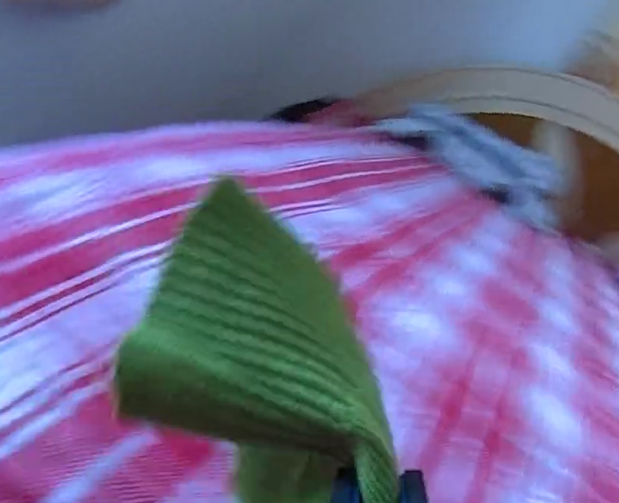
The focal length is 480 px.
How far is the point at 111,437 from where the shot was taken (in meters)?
0.203

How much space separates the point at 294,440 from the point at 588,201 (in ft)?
5.330

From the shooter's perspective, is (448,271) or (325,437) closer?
(325,437)

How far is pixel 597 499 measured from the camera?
0.298 metres

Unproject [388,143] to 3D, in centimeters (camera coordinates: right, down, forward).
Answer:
(19.3, -28.5, 119.0)

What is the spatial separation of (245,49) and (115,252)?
57.26 inches

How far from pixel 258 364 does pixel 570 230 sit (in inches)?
64.18

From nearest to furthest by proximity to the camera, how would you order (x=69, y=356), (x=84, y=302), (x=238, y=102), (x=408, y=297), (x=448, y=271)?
(x=69, y=356)
(x=84, y=302)
(x=408, y=297)
(x=448, y=271)
(x=238, y=102)

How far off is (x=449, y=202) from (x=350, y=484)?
0.881 metres

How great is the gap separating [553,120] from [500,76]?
0.233m

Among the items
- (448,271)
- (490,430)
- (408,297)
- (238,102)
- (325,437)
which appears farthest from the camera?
(238,102)

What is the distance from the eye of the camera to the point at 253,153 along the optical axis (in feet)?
2.149

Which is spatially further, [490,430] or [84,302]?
[490,430]

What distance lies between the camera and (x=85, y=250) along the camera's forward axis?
0.319 metres

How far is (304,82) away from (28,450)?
1.798 metres

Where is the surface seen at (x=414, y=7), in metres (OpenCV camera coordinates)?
(0.346, -0.943, 1.585)

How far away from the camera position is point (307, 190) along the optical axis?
0.607 m

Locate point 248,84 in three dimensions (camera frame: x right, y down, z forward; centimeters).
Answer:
(-24.3, -64.4, 172.0)

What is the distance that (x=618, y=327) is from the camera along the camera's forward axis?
30.92 inches

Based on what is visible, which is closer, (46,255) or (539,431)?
(46,255)

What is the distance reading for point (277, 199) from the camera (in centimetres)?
53.9

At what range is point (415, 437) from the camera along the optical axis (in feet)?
0.941

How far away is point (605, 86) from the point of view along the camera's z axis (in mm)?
1325
